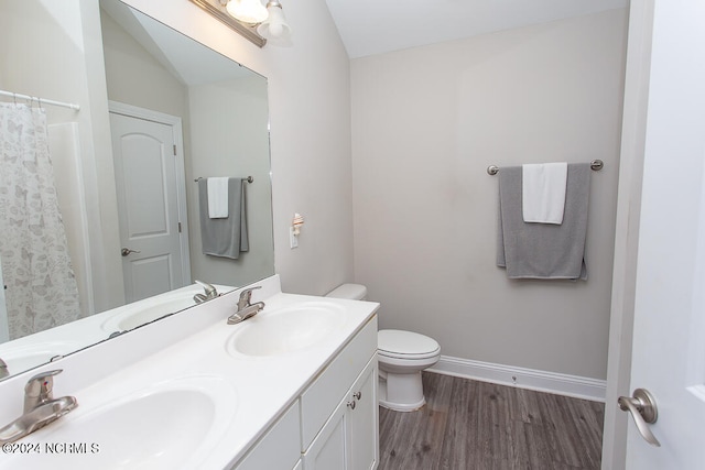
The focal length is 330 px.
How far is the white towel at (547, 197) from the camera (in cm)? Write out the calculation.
Endpoints: (544, 163), (544, 223)
Physical size ≈ 37.7 cm
Size in pixels = 223 − 163 = 60 px
Distance = focal length × physical size / size in pixels = 330 × 37.7 / 60 = 207.4 cm
